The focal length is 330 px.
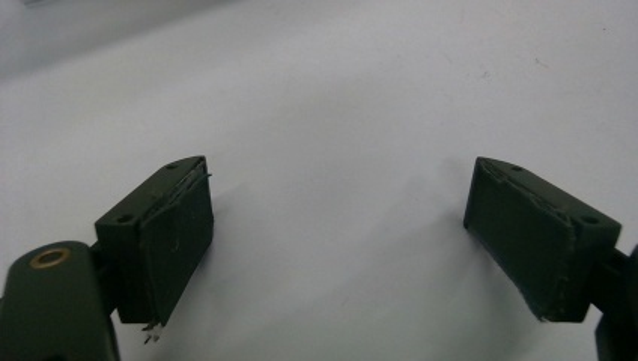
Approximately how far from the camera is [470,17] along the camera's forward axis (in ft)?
0.498

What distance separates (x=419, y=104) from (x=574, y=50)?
0.080 metres

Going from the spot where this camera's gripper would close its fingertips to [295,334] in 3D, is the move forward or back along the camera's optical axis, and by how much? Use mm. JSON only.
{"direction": "back", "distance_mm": 24}

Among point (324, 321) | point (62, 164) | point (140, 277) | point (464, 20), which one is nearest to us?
point (140, 277)

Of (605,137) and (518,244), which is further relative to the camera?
(605,137)

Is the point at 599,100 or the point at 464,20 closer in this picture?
the point at 599,100

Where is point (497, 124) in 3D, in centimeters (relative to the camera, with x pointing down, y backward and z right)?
(-2.2, -12.4, 6.8)

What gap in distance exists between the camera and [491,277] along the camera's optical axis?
0.097 meters

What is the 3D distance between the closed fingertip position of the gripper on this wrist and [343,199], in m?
0.006

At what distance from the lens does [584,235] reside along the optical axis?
55 millimetres

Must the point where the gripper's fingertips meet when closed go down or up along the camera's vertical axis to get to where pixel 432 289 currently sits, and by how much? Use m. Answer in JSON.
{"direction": "down", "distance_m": 0.024}

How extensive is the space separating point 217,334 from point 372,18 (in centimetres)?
14.2

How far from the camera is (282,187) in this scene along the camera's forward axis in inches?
4.32

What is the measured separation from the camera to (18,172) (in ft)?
0.362

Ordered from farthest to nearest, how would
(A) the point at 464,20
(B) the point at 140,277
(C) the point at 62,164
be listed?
(A) the point at 464,20, (C) the point at 62,164, (B) the point at 140,277

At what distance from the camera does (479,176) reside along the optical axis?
3.16 inches

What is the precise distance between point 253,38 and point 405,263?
0.112 metres

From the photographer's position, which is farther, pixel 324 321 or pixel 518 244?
pixel 324 321

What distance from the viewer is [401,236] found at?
103 millimetres

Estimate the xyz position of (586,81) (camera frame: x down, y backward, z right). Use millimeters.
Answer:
(-41, -135, 111)

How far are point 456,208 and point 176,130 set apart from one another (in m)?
0.102

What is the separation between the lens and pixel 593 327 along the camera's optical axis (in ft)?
0.282

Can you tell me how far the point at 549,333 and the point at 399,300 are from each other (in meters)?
0.042

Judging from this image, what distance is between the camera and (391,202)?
0.108 meters

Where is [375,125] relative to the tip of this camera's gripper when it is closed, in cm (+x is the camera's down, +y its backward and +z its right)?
(-2.8, -0.9, 1.1)

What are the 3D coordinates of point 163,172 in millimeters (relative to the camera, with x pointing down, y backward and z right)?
(-2, -79, -38)

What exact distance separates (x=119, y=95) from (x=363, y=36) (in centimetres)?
10.3
